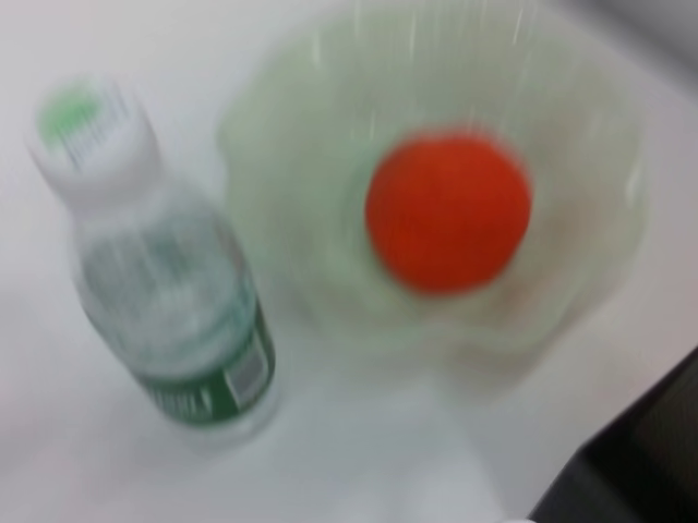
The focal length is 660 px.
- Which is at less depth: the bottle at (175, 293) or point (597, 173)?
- The bottle at (175, 293), by the look of it.
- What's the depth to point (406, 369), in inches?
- 13.0 inches.
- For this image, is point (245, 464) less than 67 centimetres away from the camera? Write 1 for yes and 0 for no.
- 1
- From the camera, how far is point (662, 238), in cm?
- Looks like 36.2 centimetres.
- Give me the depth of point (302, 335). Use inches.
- I'd estimate 13.5 inches.
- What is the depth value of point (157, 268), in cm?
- That's 21.7 centimetres.
